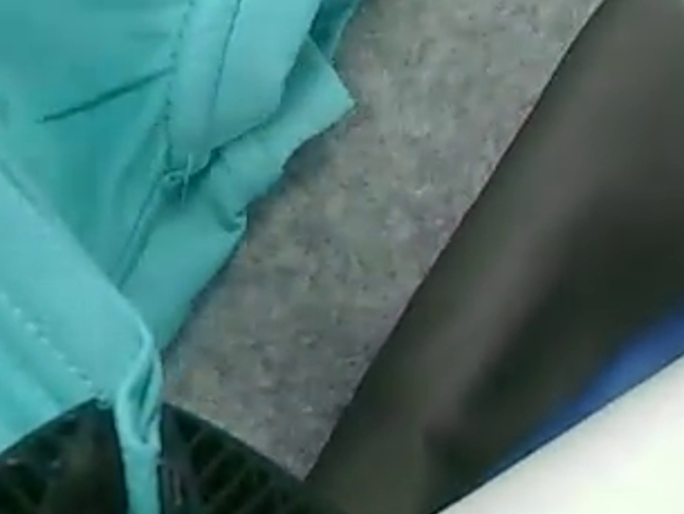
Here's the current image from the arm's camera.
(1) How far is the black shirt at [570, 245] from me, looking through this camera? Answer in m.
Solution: Roughly 0.205 m
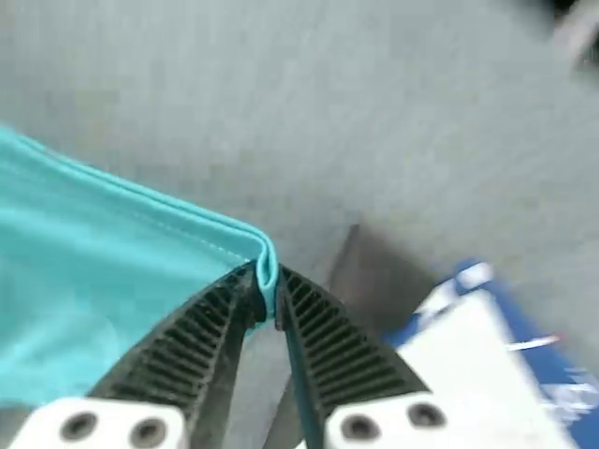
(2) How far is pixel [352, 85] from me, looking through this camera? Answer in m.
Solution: Roughly 0.281 m
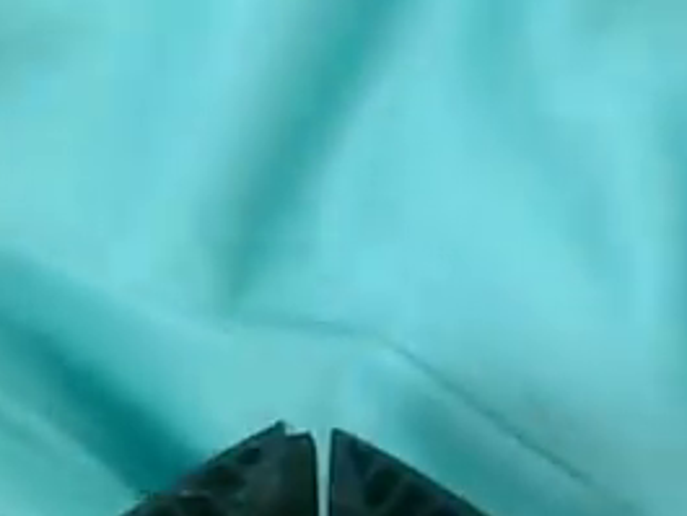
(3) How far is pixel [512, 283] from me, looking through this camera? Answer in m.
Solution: Roughly 0.141 m
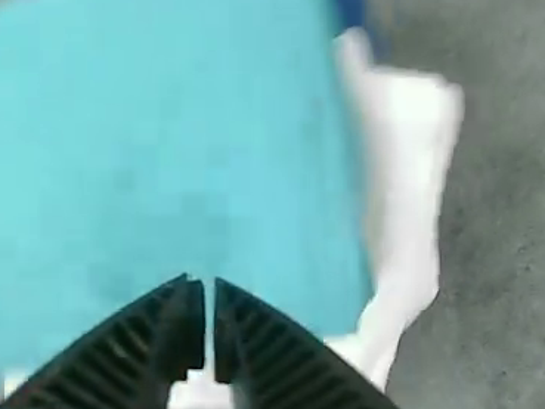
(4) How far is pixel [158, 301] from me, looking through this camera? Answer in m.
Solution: Roughly 0.126 m
